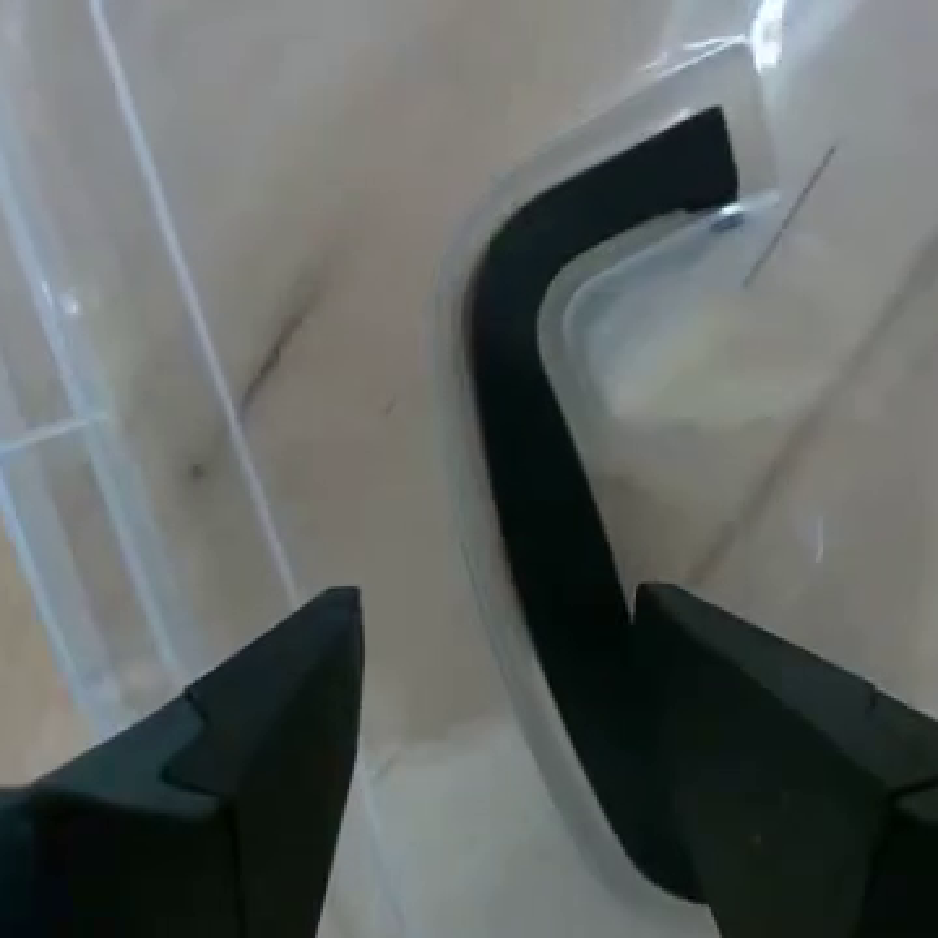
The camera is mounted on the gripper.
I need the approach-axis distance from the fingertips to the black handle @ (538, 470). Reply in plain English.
Depth-wise, along the approach, the black handle @ (538, 470) lies in front of the fingers by 0.009 meters.
